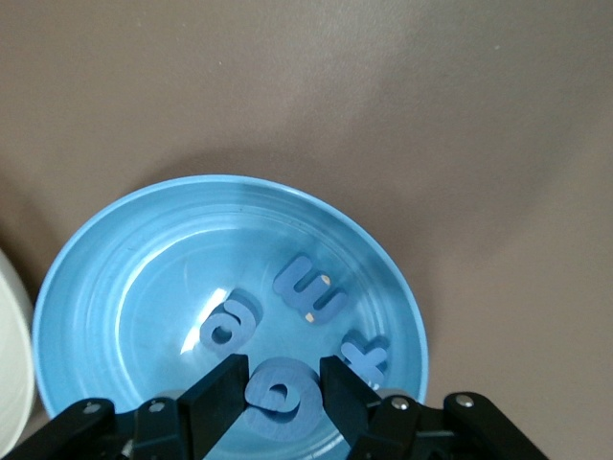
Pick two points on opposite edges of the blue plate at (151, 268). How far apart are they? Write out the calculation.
Physical size ~ 17.6 cm
Edges: (39, 299), (406, 284)
Size in the image = sqrt((406 - 39)**2 + (299 - 284)**2) = 367 px
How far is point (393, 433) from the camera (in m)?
0.10
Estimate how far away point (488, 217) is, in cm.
19.1
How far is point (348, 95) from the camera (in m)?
0.18
